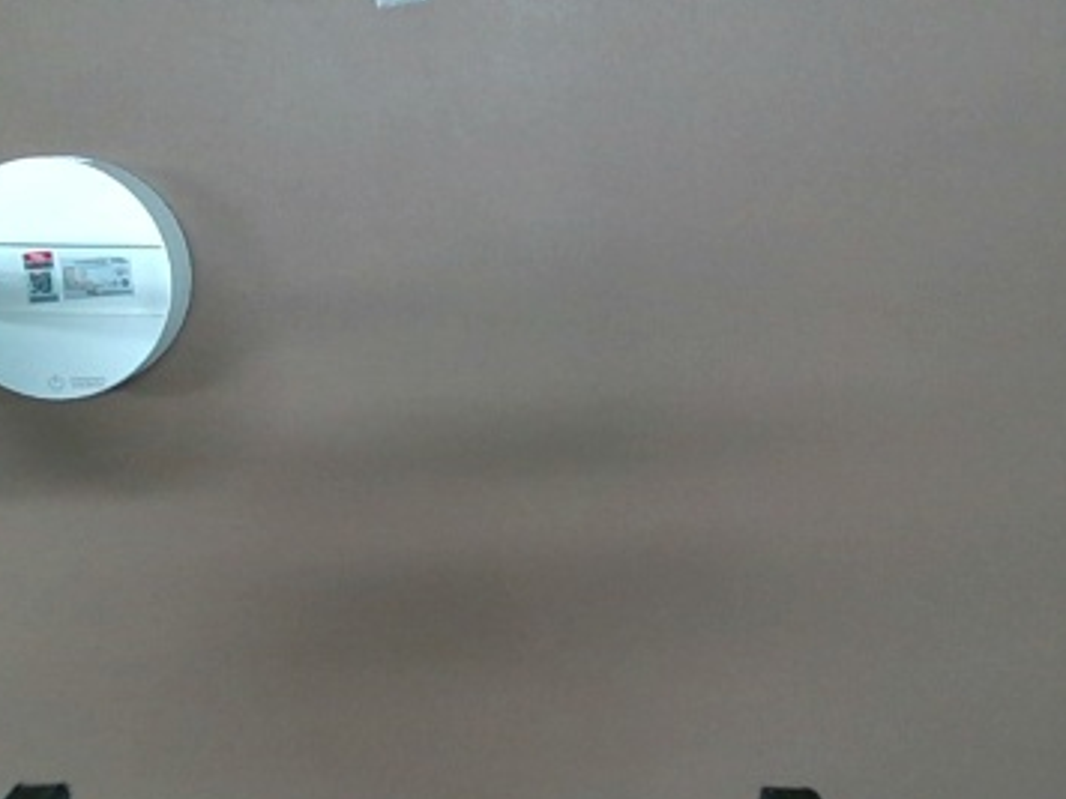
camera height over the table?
59.1 cm
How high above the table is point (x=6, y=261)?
2.9 cm
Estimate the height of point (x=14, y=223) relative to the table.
3.0 cm
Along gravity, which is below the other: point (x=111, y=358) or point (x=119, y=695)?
point (x=119, y=695)
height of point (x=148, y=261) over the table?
2.5 cm
